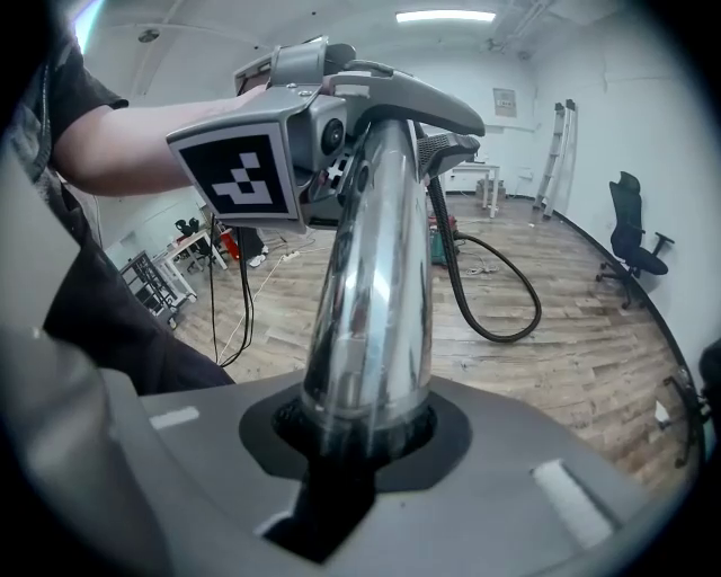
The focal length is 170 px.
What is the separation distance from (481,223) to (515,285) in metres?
1.286

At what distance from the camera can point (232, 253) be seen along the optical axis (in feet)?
8.727

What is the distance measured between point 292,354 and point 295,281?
0.865m

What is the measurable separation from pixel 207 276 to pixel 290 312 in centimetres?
247.3

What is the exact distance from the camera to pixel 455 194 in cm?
321.1

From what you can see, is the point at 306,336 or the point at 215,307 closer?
the point at 306,336

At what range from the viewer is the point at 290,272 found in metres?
1.889

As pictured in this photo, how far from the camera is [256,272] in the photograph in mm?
2098

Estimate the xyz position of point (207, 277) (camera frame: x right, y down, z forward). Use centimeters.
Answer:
(-270.7, -9.7, 244.9)

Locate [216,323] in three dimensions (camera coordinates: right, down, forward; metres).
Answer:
(-1.471, 0.420, 1.431)

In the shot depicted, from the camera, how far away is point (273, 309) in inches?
56.64

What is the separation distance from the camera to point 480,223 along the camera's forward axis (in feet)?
6.456

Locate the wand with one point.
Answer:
(371, 293)

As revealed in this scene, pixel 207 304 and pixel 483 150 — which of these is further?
pixel 483 150

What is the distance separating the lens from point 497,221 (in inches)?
77.08

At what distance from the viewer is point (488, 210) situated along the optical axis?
2.313m

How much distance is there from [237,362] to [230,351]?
16.8 cm
